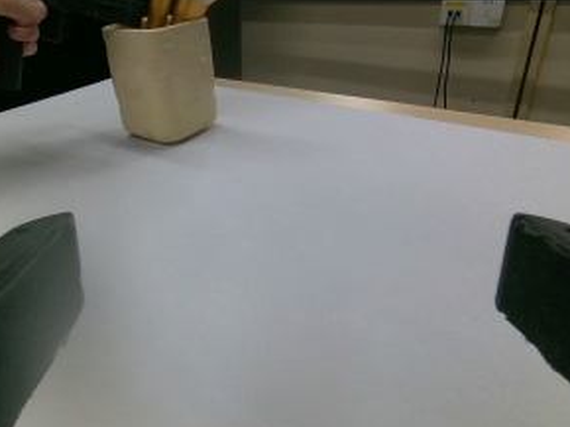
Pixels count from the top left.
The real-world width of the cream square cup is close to 9.5 cm.
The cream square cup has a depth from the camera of 38.0 cm.
